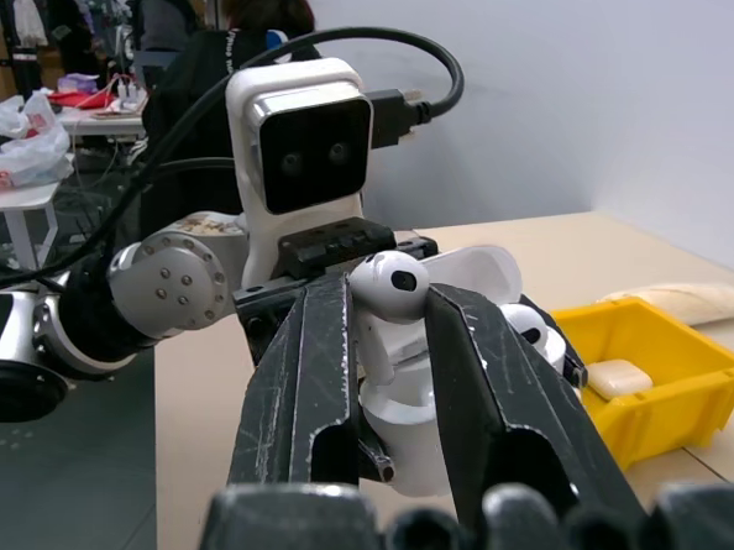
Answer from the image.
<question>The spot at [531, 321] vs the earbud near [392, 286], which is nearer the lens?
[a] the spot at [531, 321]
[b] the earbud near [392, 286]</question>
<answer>[b]</answer>
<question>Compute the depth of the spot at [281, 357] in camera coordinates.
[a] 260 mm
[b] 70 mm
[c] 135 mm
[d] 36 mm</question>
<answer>[b]</answer>
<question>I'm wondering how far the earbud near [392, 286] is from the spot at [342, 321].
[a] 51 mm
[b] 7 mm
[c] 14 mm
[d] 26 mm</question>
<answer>[d]</answer>
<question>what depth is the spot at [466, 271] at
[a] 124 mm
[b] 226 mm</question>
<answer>[a]</answer>
